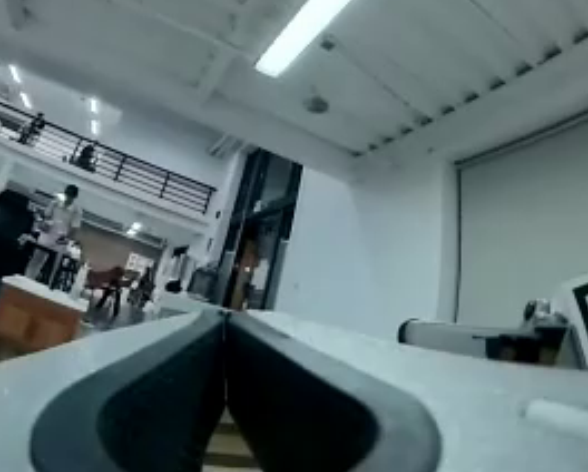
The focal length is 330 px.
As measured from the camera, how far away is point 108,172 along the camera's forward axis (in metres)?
5.332

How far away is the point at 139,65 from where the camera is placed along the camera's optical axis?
257.2 centimetres

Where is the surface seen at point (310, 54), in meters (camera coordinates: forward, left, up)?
(2.266, -0.166, 1.322)

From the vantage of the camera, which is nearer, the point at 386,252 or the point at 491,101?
the point at 491,101

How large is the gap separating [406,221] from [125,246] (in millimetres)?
5535

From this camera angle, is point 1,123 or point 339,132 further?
point 1,123

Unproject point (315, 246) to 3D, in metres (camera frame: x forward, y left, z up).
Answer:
(4.152, -0.254, -0.122)

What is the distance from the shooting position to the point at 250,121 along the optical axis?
10.301 ft

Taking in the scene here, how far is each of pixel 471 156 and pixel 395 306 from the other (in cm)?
140.3

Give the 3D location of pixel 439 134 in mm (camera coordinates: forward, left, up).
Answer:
(2820, -1294, 824)

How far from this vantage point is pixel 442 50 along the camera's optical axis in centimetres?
204.3

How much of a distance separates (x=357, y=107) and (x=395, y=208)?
3.284ft

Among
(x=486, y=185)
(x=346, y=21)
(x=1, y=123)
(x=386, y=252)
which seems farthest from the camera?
(x=1, y=123)

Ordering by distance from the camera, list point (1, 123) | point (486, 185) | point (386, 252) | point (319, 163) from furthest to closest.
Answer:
point (1, 123), point (319, 163), point (386, 252), point (486, 185)

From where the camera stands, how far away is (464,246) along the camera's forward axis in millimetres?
2751

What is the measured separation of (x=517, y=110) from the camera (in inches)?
86.48

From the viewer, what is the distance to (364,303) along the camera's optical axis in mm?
3259

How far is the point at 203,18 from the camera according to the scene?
78.48 inches

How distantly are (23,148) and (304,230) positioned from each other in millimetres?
5123

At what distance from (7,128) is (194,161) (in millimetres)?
3684

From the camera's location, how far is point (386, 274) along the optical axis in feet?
10.212

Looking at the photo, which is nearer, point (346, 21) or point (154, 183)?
point (346, 21)

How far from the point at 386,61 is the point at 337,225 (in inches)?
79.44
